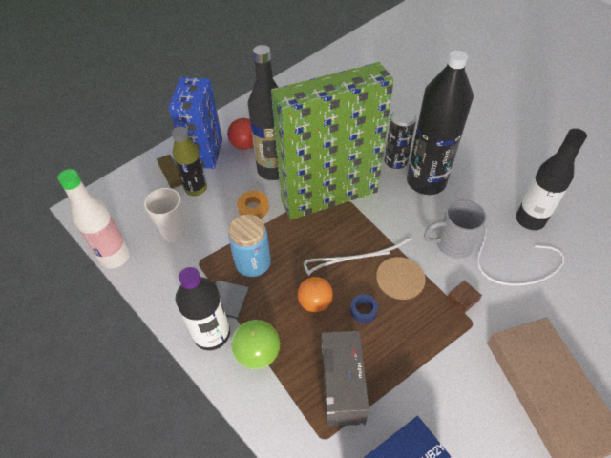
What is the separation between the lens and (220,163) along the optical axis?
113.4 centimetres

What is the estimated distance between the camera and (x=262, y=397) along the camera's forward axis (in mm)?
810

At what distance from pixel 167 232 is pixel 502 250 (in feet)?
2.16

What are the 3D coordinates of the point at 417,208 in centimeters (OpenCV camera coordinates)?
(23.6, -4.3, 104.3)

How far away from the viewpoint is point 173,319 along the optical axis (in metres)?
0.90

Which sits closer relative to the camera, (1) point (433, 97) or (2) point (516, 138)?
(1) point (433, 97)

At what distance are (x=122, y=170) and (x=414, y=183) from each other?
0.66 m

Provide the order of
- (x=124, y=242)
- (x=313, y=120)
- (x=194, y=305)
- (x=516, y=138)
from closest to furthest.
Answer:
(x=194, y=305)
(x=313, y=120)
(x=124, y=242)
(x=516, y=138)

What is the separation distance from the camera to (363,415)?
0.74 meters

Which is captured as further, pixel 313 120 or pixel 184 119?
pixel 184 119

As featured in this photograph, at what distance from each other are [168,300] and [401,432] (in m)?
0.48

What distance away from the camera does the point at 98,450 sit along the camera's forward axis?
4.960 ft

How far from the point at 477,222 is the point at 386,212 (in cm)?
18.6

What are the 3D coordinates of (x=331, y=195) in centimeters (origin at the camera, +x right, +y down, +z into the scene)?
(5.4, -7.0, 101.8)

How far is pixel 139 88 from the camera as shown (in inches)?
101.79

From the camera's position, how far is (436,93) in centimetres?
88.0

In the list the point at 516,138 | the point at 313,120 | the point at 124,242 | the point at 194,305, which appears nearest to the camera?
the point at 194,305

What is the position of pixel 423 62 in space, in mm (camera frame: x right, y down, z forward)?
(322, -455, 1351)

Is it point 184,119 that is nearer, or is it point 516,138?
point 184,119

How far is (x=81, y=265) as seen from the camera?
1.92m

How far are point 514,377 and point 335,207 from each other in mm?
468

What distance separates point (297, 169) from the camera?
92.0 centimetres

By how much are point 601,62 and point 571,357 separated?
3.033ft
